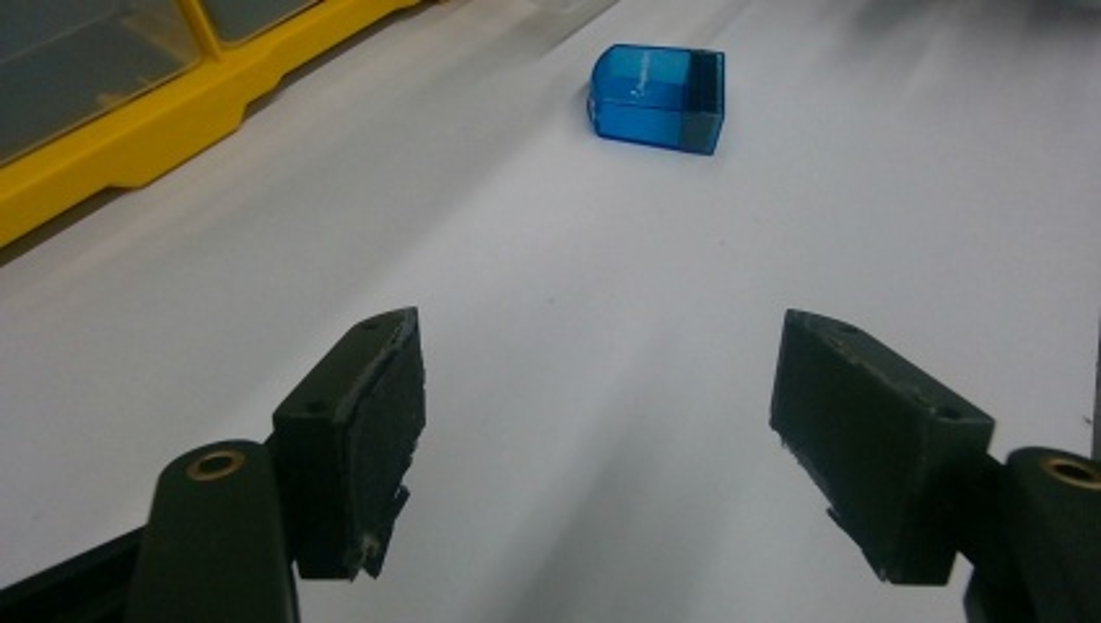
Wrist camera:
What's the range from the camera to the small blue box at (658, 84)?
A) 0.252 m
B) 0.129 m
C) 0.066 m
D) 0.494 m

A

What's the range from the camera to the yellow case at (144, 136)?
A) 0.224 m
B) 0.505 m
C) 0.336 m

A

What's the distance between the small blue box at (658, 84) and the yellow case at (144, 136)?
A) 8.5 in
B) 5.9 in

A

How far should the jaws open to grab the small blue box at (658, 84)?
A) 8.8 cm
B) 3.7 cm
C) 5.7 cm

C

